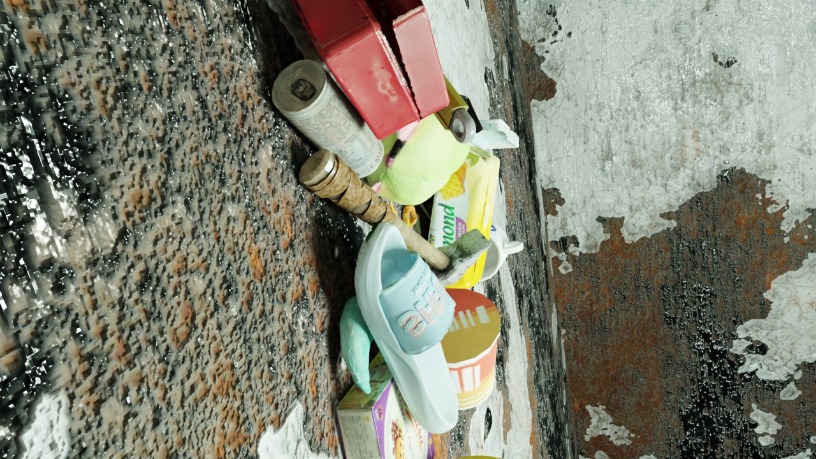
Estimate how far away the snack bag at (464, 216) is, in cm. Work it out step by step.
Opposite edges: (474, 146), (451, 287)
Actual size across the view: about 21.4 cm
Size in pixels = sqrt((474 - 451)^2 + (287 - 146)^2) = 143 px
Focal length: about 580 px
Depth = focal length * actual size / size in pixels = 580 * 21.4 / 143 = 86.8 cm
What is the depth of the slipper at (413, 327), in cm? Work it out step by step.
Opposite edges: (367, 236), (457, 417)
Actual size across the view: about 20.6 cm
Size in pixels = sqrt((457 - 367)^2 + (417 - 236)^2) = 202 px
Depth = focal length * actual size / size in pixels = 580 * 20.6 / 202 = 59.1 cm
